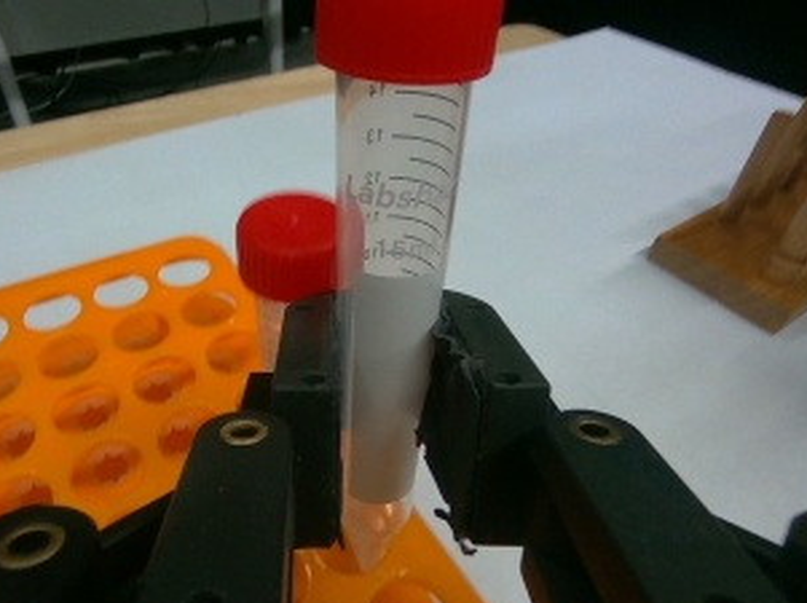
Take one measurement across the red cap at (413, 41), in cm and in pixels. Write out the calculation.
Real size ≈ 1.8 cm
Endpoints: (317, 41), (494, 41)
Size in pixels = 494 - 317 = 177 px
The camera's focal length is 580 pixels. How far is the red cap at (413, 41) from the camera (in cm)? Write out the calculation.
Depth = focal length · real size / size in pixels = 580 · 1.8 / 177 = 5.9 cm
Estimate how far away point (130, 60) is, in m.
2.043
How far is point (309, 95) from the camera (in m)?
0.476
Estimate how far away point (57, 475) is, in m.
0.146
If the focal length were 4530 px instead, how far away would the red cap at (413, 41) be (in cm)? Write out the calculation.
Depth = focal length · real size / size in pixels = 4530 · 1.8 / 177 = 46.1 cm
